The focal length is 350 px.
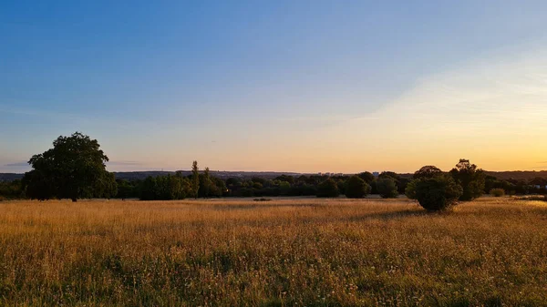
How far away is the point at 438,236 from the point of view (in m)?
12.0

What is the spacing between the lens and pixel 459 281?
7.02 metres

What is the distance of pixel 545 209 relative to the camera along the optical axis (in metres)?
23.2

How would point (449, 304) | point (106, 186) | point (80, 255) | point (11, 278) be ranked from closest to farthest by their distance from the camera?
1. point (449, 304)
2. point (11, 278)
3. point (80, 255)
4. point (106, 186)

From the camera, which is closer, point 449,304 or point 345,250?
point 449,304

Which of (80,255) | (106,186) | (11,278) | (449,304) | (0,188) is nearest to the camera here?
(449,304)

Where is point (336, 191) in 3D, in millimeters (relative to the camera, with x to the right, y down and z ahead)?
(13692, 8274, 75188)

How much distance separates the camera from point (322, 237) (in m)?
11.7

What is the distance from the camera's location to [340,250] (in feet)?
30.9

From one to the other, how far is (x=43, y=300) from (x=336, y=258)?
20.3 ft

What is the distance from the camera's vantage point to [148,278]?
7191 millimetres

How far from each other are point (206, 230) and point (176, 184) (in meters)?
59.8

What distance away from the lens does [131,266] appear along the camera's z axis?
26.5 feet

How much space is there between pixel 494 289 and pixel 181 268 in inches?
255

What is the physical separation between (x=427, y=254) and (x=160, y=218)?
13.9m

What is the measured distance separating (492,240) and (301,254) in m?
6.19

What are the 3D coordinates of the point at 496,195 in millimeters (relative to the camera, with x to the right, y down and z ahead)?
(35675, 6712, 55688)

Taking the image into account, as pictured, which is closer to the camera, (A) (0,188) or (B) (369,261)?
(B) (369,261)

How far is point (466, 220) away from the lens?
54.6 feet

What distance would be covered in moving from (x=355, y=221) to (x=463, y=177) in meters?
26.3

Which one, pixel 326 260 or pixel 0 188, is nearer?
pixel 326 260

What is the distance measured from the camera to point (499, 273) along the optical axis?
7.45 m

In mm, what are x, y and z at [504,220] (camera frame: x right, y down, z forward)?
(11053, 3226, 16641)
